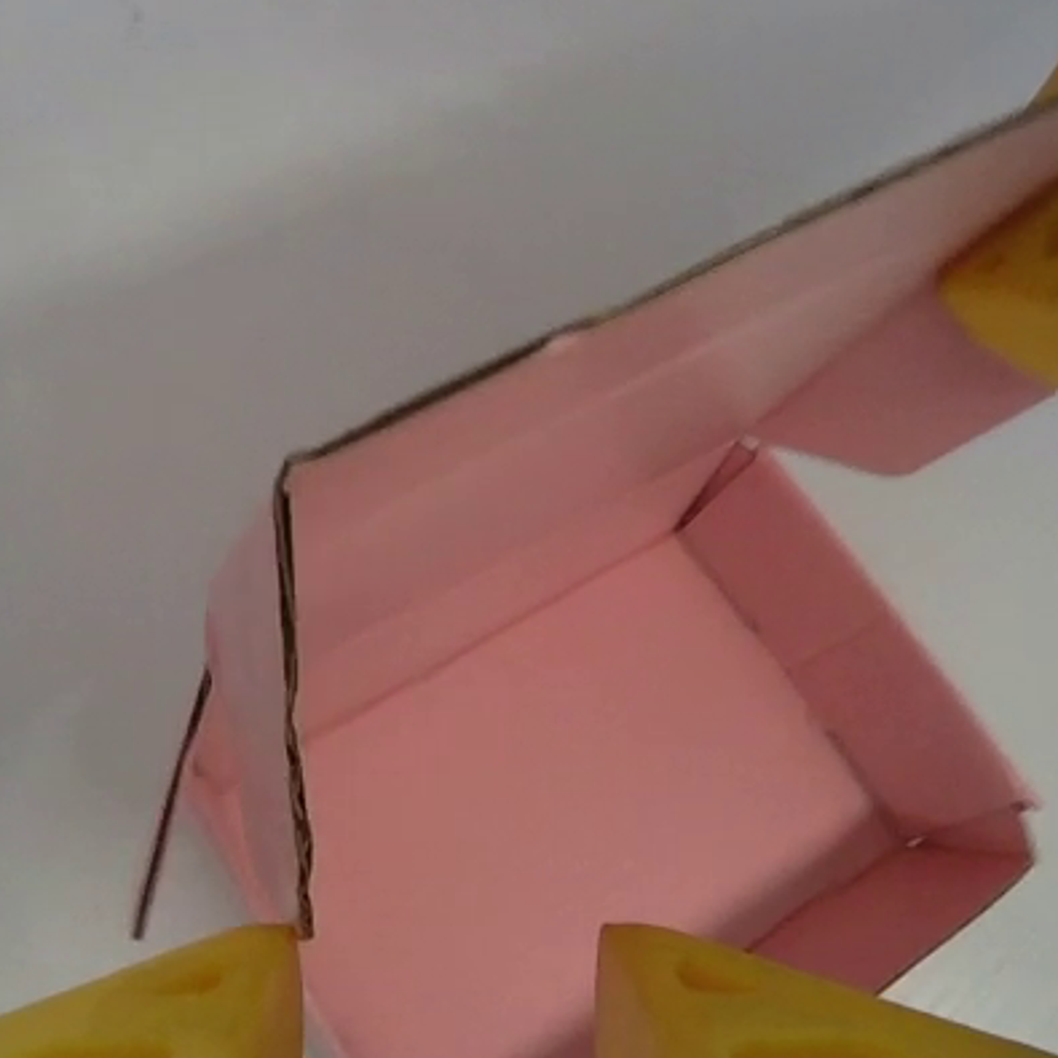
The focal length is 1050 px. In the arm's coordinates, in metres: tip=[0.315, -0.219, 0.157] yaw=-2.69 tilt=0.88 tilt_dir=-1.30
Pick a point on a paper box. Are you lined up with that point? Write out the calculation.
Paper box: at (553, 676)
Spot straight below the gripper: (325, 1009)
Error right in the image ~ 0.051 m
Error up in the image ~ 0.075 m
Image right, in the arm's axes = (cos(yaw), sin(yaw)) = (cos(-2.69), sin(-2.69)) = (-0.900, -0.436)
Image up, in the arm's axes = (-sin(yaw), cos(yaw)) = (0.436, -0.900)
Move = error right * image right + error up * image up = 0.051 * (-0.900, -0.436) + 0.075 * (0.436, -0.900) = (-0.013, -0.090) m
Goal = tip + move = (0.315, -0.219) + (-0.013, -0.090) = (0.302, -0.309) m
Length of the move = sqrt((-0.013)**2 + (-0.090)**2) = 0.091 m
Lined up (within 0.02 m)? 0.091 >= 0.02, so no
